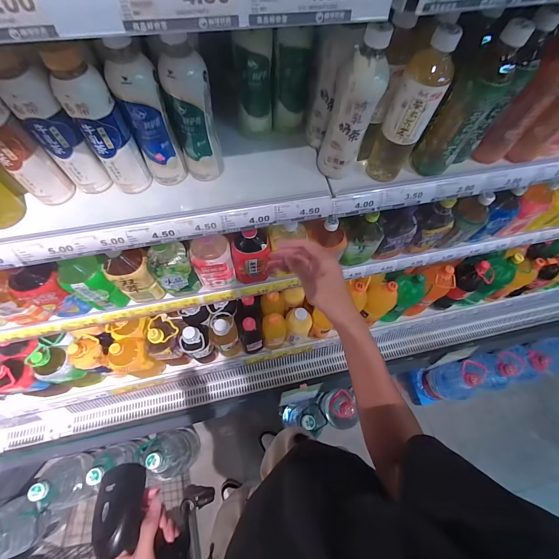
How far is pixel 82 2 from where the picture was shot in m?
0.21

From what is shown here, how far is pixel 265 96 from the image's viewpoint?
19.21 inches

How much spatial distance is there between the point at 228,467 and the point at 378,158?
53.45 inches

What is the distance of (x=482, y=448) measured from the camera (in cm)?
146.1

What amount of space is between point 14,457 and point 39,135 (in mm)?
1181

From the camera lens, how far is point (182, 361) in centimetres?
105.8

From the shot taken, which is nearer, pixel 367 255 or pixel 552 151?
pixel 552 151

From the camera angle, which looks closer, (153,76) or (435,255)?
(153,76)

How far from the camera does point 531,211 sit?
2.482 ft

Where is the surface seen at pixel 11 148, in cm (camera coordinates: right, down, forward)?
(-35.3, -17.3, 37.7)

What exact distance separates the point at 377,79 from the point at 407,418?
455 mm

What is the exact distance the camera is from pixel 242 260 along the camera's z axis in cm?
65.8

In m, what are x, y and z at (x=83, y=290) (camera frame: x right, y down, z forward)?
(-0.426, 0.023, 0.622)

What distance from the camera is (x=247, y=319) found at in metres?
0.90

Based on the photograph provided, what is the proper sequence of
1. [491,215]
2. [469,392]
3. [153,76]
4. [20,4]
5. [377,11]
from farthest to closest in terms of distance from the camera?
[469,392] → [491,215] → [153,76] → [377,11] → [20,4]

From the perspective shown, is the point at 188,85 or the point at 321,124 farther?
the point at 321,124

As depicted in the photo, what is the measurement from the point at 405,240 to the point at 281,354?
626 mm

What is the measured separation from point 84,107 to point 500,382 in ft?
5.46

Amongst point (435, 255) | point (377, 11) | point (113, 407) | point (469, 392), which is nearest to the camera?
point (377, 11)

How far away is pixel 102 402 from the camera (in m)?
1.06

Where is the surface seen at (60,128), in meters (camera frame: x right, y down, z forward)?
(-0.291, -0.201, 0.382)

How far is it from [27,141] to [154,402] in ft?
3.25

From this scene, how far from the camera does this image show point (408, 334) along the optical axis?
1.17 metres
